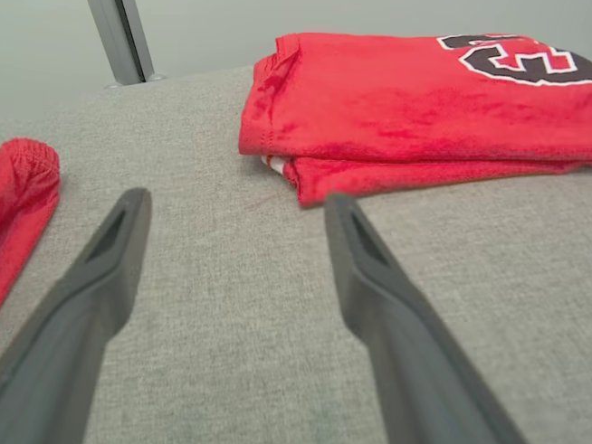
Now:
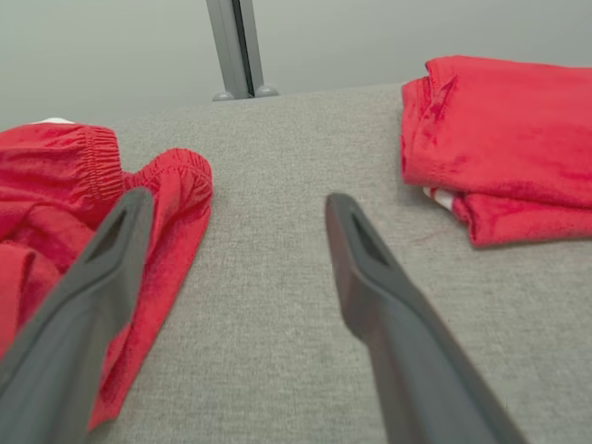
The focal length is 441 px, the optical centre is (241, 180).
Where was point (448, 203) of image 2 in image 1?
[280, 168]
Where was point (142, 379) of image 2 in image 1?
out of view
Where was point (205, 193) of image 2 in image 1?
[50, 181]
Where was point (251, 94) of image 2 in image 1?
[144, 84]
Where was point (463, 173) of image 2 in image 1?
[290, 139]
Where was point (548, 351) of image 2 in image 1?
hidden
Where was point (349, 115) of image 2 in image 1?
[211, 95]
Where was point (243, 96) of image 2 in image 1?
[135, 87]
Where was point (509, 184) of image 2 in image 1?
[330, 146]
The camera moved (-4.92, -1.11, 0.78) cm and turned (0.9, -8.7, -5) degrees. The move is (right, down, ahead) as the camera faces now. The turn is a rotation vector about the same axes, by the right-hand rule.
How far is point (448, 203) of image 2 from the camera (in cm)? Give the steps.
In image 1: (280, 168)
Lens distortion: small
Without the rotation = (280, 168) rotated by (-0.9, 8.7, 5) degrees = (349, 181)
Parallax in x = 349 - 448 = -99 px
Pixels from centre = 349 - 241 = 108 px
Depth = (focal length × move right - pixels from centre × move ahead) / parallax = (441 × (-4.92) - 108 × 0.78) / (-99) = (-2169.72 - 84.24) / (-99) = -2253.96 / (-99) = 22.8 cm
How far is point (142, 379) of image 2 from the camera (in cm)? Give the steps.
In image 1: out of view, so can't triangulate
Depth by eye ≈ 18.7 cm
